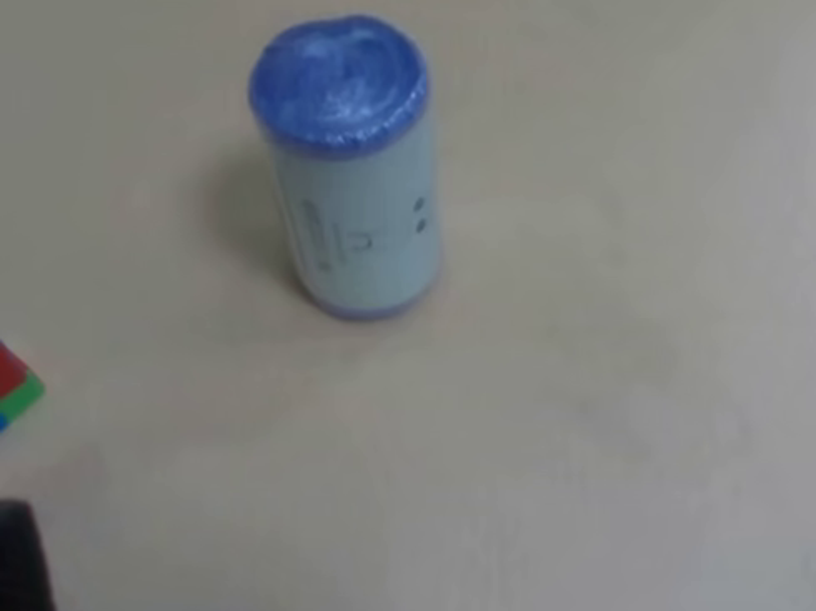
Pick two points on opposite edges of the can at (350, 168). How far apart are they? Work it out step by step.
True span ~ 5.9 cm
Opposite edges: (277, 176), (436, 159)
Apparent span = sqrt((436 - 277)**2 + (176 - 159)**2) = 160 px
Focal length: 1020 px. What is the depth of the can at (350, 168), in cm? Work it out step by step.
Depth = focal length * true span / apparent span = 1020 * 5.9 / 160 = 37.6 cm
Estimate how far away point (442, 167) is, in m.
0.495
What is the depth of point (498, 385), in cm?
43.0
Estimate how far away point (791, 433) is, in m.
0.426
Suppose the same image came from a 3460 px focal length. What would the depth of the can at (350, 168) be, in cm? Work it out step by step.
Depth = focal length * true span / apparent span = 3460 * 5.9 / 160 = 127.6 cm
